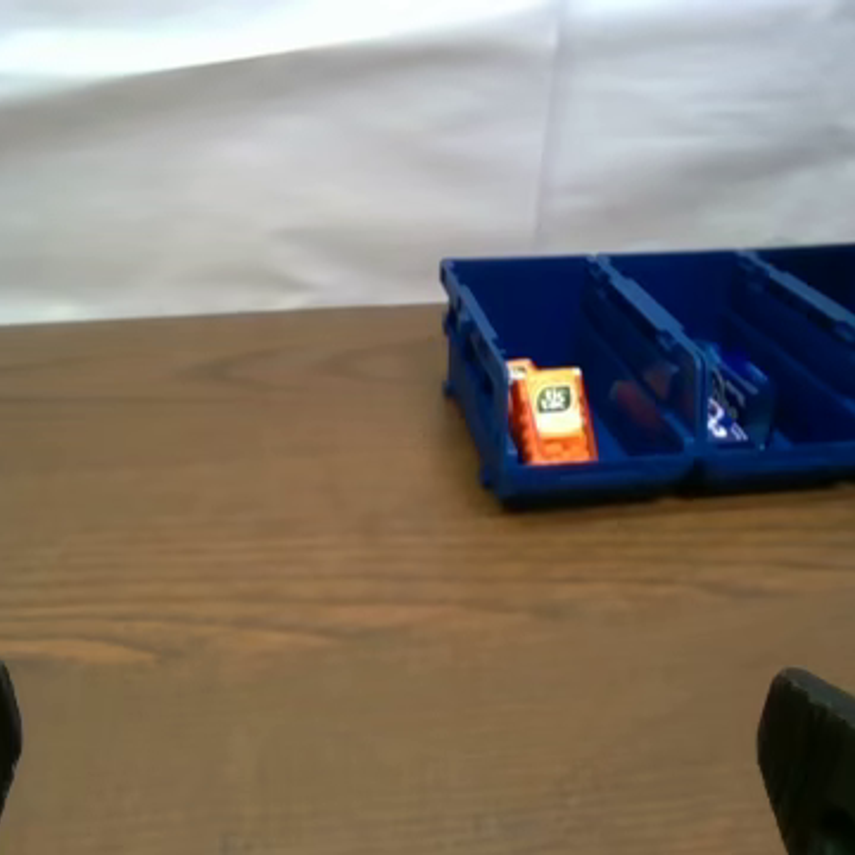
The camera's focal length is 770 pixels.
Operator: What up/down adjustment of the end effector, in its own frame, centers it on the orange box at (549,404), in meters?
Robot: down 0.093 m
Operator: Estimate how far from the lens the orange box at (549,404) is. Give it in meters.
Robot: 0.400 m
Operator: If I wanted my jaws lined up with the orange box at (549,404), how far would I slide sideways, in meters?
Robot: right 0.072 m
